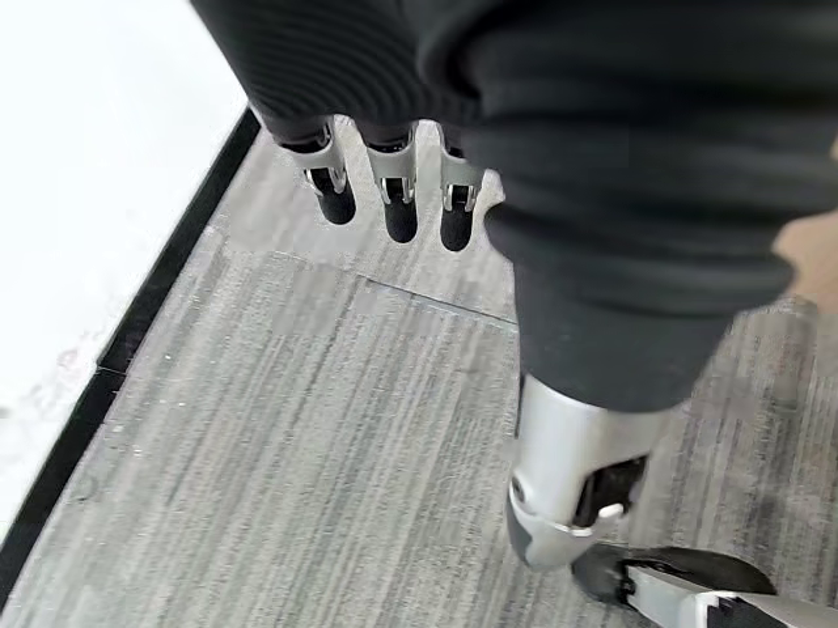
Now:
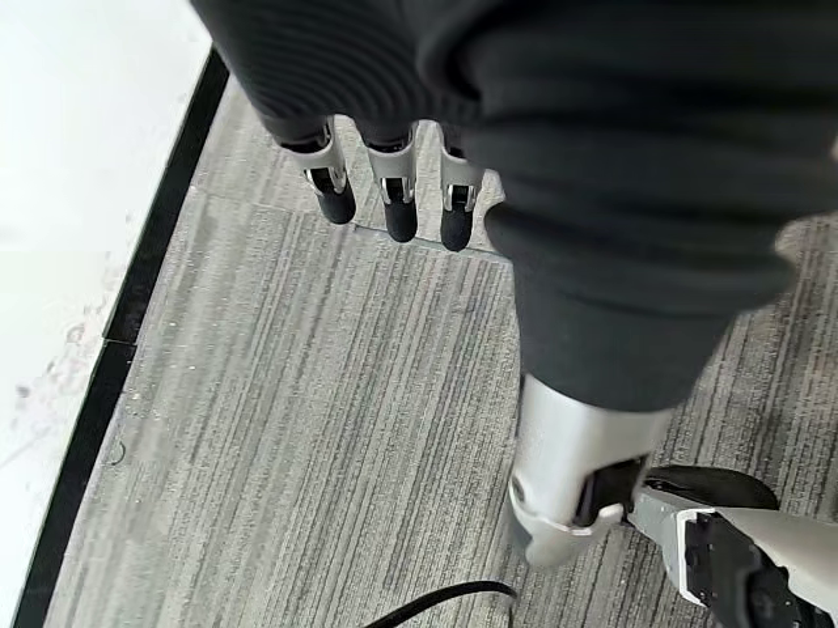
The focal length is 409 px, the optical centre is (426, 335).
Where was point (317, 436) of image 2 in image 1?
[307, 487]
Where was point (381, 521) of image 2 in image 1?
[366, 587]
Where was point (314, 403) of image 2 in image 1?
[307, 452]
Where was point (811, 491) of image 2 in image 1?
[806, 582]
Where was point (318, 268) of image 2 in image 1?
[327, 316]
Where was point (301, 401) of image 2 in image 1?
[294, 448]
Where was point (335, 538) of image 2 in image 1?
[315, 603]
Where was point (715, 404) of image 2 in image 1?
[711, 486]
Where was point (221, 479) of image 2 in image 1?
[197, 526]
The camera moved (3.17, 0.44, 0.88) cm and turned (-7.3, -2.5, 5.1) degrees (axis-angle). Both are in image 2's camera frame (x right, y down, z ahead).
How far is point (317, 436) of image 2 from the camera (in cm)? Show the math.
In image 1: (307, 487)
Lens distortion: small
Without the rotation = (307, 487) rotated by (7.3, 2.5, -5.1) degrees = (341, 437)
Parallax in x = 341 - 317 = 24 px
Pixels from centre = 341 - 426 = -85 px
Depth = (focal length * move right - pixels from centre * move ahead) / parallax = (409 * 3.17 - (-85) * 0.88) / 24 = (1296.53 - (-74.8)) / 24 = 1371.33 / 24 = 57.1 cm
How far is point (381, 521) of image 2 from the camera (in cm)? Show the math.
In image 1: (366, 587)
Lens distortion: small
Without the rotation = (366, 587) rotated by (7.3, 2.5, -5.1) degrees = (406, 522)
Parallax in x = 406 - 381 = 25 px
Pixels from centre = 406 - 426 = -20 px
Depth = (focal length * move right - pixels from centre * move ahead) / parallax = (409 * 3.17 - (-20) * 0.88) / 25 = (1296.53 - (-17.6)) / 25 = 1314.13 / 25 = 52.6 cm
